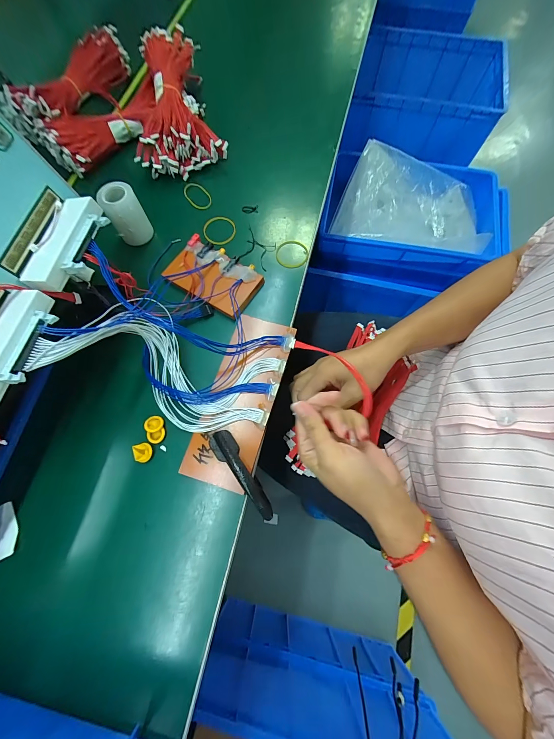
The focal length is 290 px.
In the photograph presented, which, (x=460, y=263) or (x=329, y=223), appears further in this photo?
(x=329, y=223)

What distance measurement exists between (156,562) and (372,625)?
2.951 ft

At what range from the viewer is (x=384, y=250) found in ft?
2.374

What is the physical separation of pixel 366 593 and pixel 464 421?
0.934m

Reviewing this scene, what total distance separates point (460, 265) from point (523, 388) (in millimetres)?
596

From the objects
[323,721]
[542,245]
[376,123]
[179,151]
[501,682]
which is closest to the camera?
[501,682]

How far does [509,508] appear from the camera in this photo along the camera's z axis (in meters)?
0.211

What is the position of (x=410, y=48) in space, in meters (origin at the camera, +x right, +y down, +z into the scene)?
(0.460, -1.106, 0.999)

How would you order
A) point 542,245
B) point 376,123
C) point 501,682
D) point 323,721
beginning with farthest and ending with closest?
1. point 376,123
2. point 323,721
3. point 542,245
4. point 501,682

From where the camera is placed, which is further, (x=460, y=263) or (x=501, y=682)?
(x=460, y=263)

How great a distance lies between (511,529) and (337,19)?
922mm

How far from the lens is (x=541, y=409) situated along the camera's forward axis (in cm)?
21.9

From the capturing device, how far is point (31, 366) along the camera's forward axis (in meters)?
0.228

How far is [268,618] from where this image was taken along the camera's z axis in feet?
2.674

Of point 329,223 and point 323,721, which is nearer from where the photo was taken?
point 323,721

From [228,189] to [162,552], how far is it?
0.546 metres

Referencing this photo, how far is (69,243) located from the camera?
27.1cm

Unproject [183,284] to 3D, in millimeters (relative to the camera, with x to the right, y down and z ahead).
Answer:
(-121, -110, 374)

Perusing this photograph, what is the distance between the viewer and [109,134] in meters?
0.457

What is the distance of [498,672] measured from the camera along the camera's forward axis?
0.244 meters

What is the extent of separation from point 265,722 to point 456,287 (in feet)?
2.452

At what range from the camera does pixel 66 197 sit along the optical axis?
29.0 cm

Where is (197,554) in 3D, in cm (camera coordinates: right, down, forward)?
(-8.0, 18.5, 29.0)
